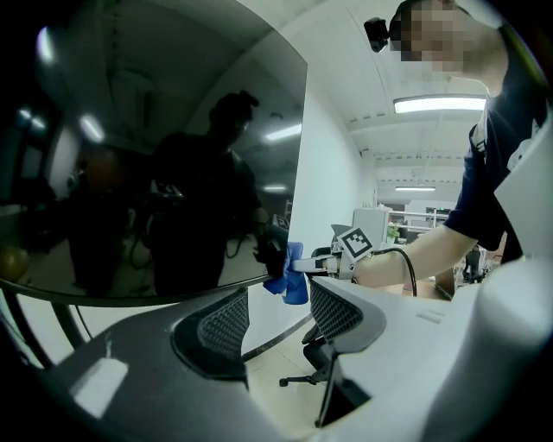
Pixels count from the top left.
1. Say the depth of the cloth at (289,274).
0.29 m
2. Tell me the distance between the camera and the point at (272,287).
0.29 m
3. Check which of the point at (350,116) and the point at (390,161) is farther from the camera.
The point at (390,161)
